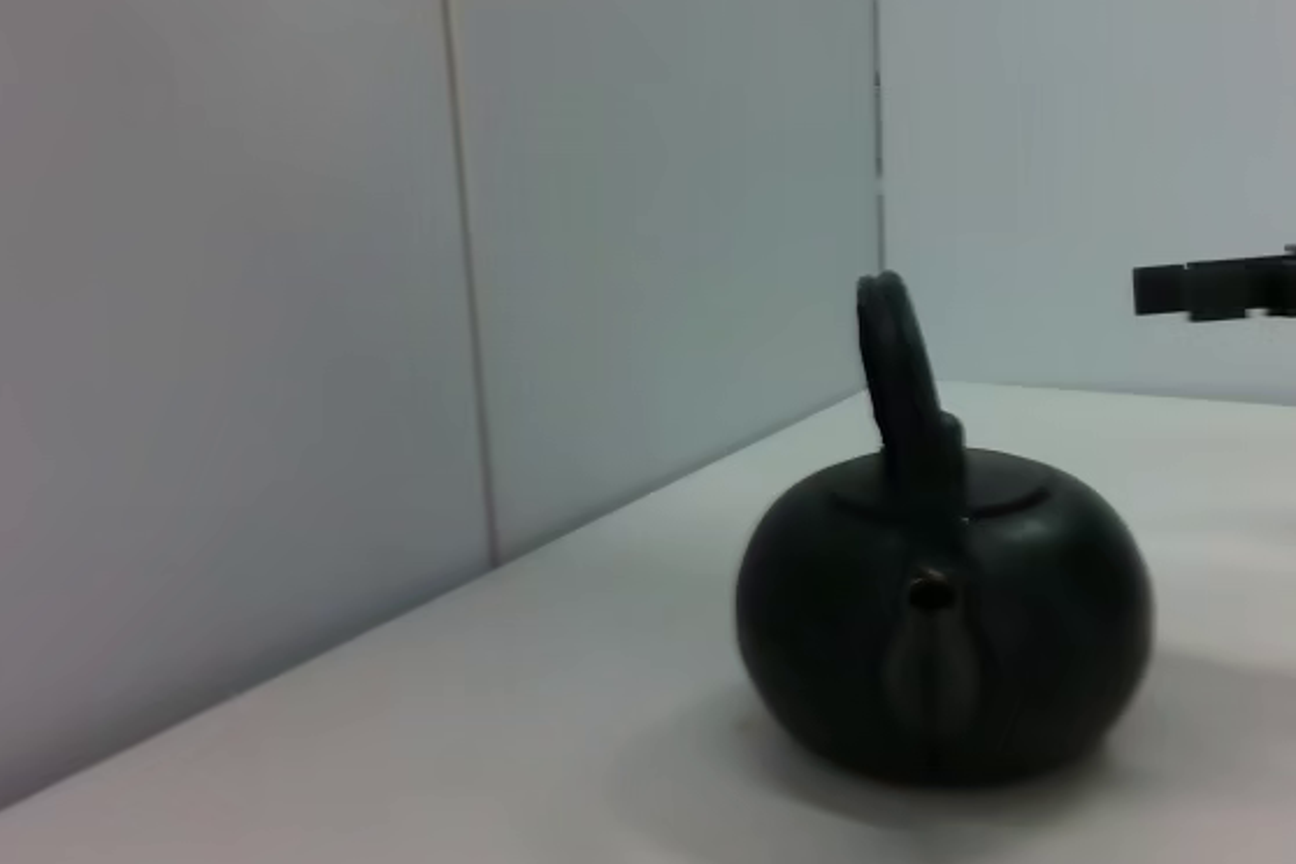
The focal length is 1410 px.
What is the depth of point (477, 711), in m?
0.51
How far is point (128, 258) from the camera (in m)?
0.50
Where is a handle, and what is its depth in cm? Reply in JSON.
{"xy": [900, 370], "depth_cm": 42.0}
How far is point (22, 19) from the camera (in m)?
0.46
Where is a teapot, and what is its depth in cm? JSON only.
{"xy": [944, 618], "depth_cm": 41.0}
